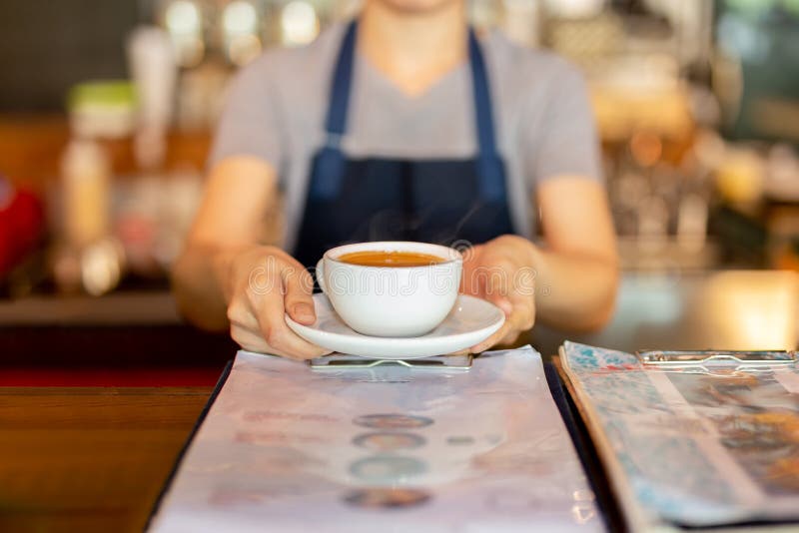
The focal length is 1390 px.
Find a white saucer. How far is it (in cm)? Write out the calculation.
Pixel: (429, 344)
Edges: (298, 334), (503, 322)
Apparent size = sqrt((503 - 298)^2 + (334 - 322)^2) = 205 px
True size ≈ 14.1 cm
Depth = focal length * true size / apparent size = 1390 * 14.1 / 205 = 95.6 cm
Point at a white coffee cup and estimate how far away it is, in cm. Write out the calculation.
Pixel: (392, 289)
Edges: (320, 285), (457, 290)
Apparent size = sqrt((457 - 320)^2 + (290 - 285)^2) = 137 px
True size ≈ 9.6 cm
Depth = focal length * true size / apparent size = 1390 * 9.6 / 137 = 97.4 cm
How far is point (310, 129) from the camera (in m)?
1.50
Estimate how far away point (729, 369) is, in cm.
97.7
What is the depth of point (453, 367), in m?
0.98
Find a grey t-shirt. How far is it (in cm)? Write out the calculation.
Pixel: (412, 123)
Edges: (224, 114), (592, 123)
Apparent size = sqrt((592 - 224)^2 + (123 - 114)^2) = 368 px
True size ≈ 39.8 cm
Depth = focal length * true size / apparent size = 1390 * 39.8 / 368 = 150.3 cm
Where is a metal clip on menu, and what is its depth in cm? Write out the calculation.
Pixel: (408, 363)
Edges: (311, 363), (470, 363)
Apparent size = 470 - 311 = 159 px
True size ≈ 11.3 cm
Depth = focal length * true size / apparent size = 1390 * 11.3 / 159 = 98.8 cm
